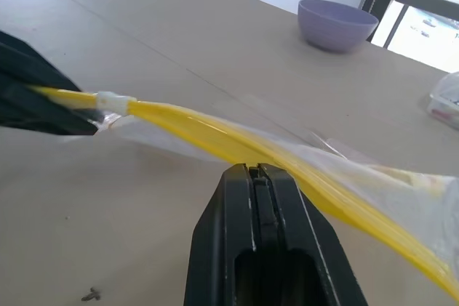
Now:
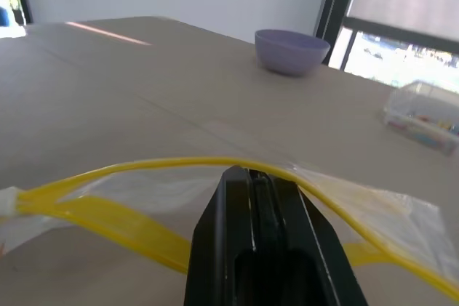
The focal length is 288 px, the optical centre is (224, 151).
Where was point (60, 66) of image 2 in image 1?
[99, 25]
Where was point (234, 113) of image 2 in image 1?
[271, 86]
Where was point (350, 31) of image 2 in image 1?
[401, 5]
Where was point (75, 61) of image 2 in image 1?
[113, 21]
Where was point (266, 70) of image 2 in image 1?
[306, 43]
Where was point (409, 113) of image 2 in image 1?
[458, 102]
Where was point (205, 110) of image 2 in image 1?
[241, 82]
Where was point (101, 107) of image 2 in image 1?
[139, 70]
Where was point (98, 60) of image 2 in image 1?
[136, 21]
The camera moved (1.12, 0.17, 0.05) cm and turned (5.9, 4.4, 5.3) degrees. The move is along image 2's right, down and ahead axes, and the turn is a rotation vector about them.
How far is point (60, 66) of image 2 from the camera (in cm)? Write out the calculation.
In image 1: (99, 25)
Lens distortion: small
Corrected for the turn = (99, 25) rotated by (-5.9, -4.4, -5.3) degrees = (67, 68)
Parallax in x = 67 − 60 = 7 px, too small to triangulate
Depth by eye ≈ 40.3 cm
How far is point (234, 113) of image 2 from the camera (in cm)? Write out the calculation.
In image 1: (271, 86)
Lens distortion: small
Corrected for the turn = (271, 86) rotated by (-5.9, -4.4, -5.3) degrees = (243, 114)
Parallax in x = 243 − 234 = 9 px, too small to triangulate
Depth by eye ≈ 35.1 cm
